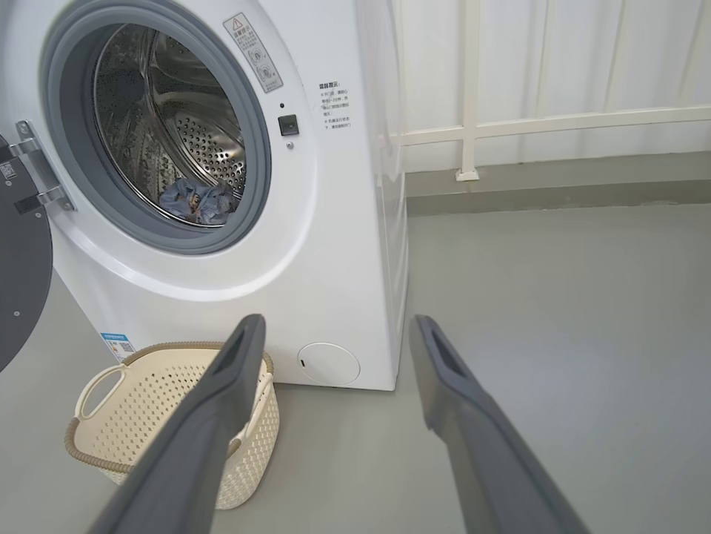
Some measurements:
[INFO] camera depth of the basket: 533 mm
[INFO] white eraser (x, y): no white eraser visible
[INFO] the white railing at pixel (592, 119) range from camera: 1095 mm
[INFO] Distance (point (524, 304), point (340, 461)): 499 mm
